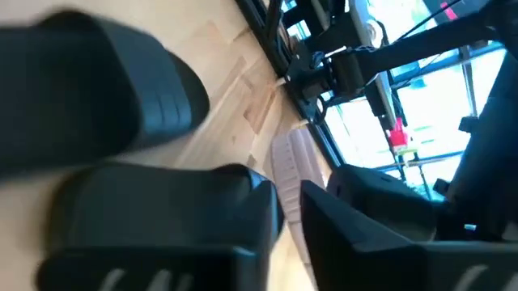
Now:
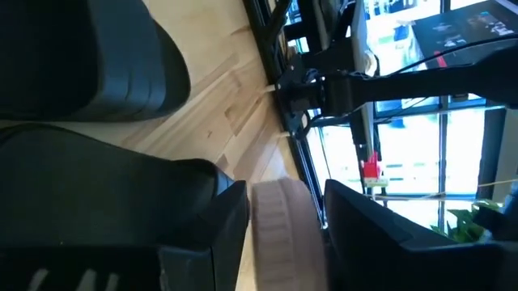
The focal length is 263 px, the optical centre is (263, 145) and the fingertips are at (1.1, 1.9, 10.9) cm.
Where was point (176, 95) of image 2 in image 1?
[199, 111]
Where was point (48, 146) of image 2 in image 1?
[115, 179]
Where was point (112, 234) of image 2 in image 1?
[175, 241]
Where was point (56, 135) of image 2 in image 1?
[118, 170]
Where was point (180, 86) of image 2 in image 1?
[201, 103]
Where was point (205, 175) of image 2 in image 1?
[239, 176]
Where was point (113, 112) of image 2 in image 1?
[156, 139]
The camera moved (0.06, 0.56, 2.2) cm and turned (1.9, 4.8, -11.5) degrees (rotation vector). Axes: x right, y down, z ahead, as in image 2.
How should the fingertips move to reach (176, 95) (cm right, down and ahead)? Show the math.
In image 1: (199, 111)
Lens distortion: small
Without the rotation = (199, 111) rotated by (-1.9, -4.8, 11.5) degrees = (183, 105)
Parallax in y = 105 - 95 = 10 px
Pixels from centre = 105 - 145 = -40 px
Depth = (focal length * move down - pixels from centre * move ahead) / parallax = (263 * 0.56 - (-40) * 2.2) / 10 = (147.28 - (-88)) / 10 = 235.28 / 10 = 23.5 cm
Right of the camera = (x - centre x) * depth / focal length = (176 - 263) * 23.5 / 263 = -7.8 cm
Down from the camera = (y - centre y) * depth / focal length = (95 - 145) * 23.5 / 263 = -4.5 cm
From the fingertips = (right, down, depth) - fingertips = (-7.8, -4.5, 23.5) - (1.1, 1.9, 10.9) = (-8.9, -6.4, 12.6) cm
If I closed now, would that point be between the fingertips? no
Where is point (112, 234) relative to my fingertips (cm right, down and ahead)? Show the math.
In image 1: (175, 241)
Lens distortion: small, but the parallax is too slight for a reliable depth
Estimated depth ≈ 17.6 cm
Right of the camera ≈ -10.3 cm
Down from the camera ≈ 6.0 cm
From the fingertips = (right, down, depth) - fingertips = (-10.3, 6.0, 17.6) - (1.1, 1.9, 10.9) = (-11.4, 4.1, 6.7) cm
If I closed now, would that point be between the fingertips? no
